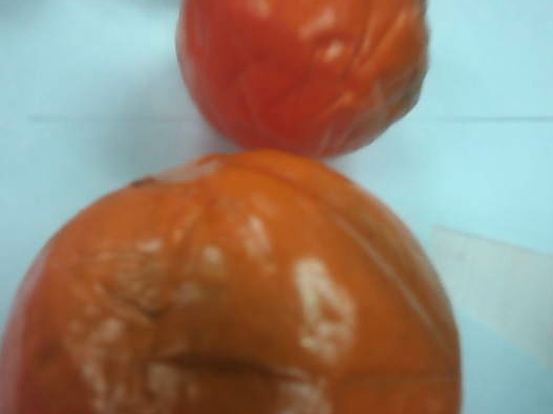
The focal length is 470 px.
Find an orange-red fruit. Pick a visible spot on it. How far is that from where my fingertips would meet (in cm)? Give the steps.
Where the fingertips would meet: at (230, 380), depth ≈ 9.5 cm
Orange-red fruit: at (302, 34), depth ≈ 10.9 cm
Forward = object depth − fingertip depth = 10.9 − 9.5 = 1.4 cm
Right of the fingertips ≈ 1.5 cm
Down from the fingertips ≈ -7.3 cm
Total distance = √(forward² + right² + down²) = √(1.4² + 1.5² + (-7.3)²) = 7.6 cm
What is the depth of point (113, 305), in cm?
6.2
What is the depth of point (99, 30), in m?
0.180
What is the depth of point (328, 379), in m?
0.059
